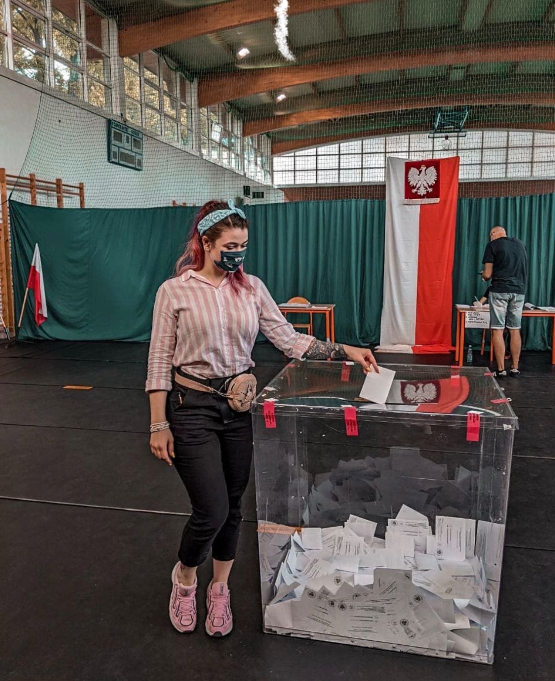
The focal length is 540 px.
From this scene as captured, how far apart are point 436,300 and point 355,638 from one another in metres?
5.25

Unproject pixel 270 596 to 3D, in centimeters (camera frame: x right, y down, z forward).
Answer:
(-2, 79, 167)

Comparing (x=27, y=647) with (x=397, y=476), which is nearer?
(x=27, y=647)

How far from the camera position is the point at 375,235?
22.4 feet

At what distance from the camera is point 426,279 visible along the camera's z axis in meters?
6.38

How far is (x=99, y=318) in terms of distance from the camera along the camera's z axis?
7301mm

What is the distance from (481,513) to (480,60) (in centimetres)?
974

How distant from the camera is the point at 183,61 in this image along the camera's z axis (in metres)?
11.0

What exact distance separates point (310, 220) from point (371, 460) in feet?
17.6

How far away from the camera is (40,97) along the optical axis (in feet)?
24.9

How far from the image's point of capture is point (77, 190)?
8.44 m

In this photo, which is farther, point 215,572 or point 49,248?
point 49,248

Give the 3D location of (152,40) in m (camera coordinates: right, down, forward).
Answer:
(-2.04, -4.89, 8.80)

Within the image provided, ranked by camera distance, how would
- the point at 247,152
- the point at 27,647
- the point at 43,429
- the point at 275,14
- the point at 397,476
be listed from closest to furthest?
1. the point at 27,647
2. the point at 397,476
3. the point at 43,429
4. the point at 275,14
5. the point at 247,152

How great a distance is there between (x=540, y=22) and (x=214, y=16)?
215 inches

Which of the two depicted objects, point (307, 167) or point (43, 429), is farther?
point (307, 167)

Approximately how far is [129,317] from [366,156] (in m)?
10.7

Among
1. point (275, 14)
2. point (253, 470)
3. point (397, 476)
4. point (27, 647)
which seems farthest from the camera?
point (275, 14)

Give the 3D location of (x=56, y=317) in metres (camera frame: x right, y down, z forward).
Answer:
(-2.99, -0.31, 7.29)

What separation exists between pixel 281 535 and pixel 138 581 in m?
0.56

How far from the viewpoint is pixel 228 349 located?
1556 mm

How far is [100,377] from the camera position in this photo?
202 inches

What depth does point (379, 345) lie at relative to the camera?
671 centimetres
